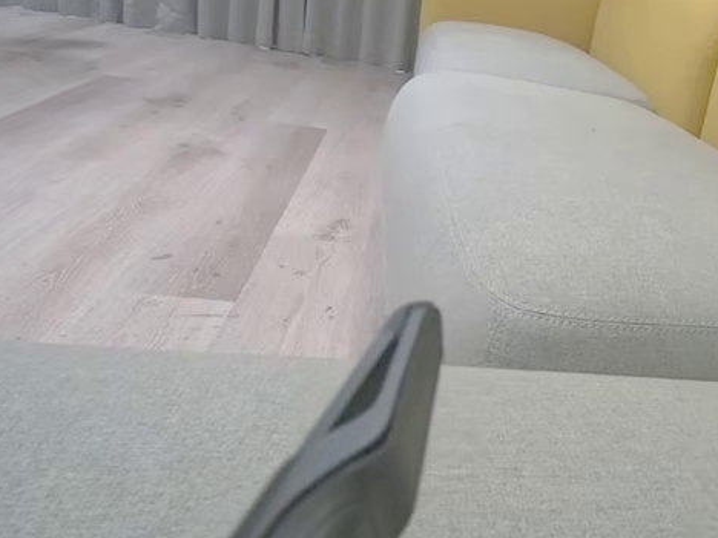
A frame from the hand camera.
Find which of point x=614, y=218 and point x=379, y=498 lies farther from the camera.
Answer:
point x=614, y=218
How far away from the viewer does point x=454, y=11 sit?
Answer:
277 centimeters
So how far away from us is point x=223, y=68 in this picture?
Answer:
303 centimeters
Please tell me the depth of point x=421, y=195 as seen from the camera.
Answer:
90 centimeters
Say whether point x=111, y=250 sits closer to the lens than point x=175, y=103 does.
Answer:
yes
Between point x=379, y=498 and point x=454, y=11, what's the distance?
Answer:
288 centimeters
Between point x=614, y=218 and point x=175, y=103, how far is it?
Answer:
193 centimeters
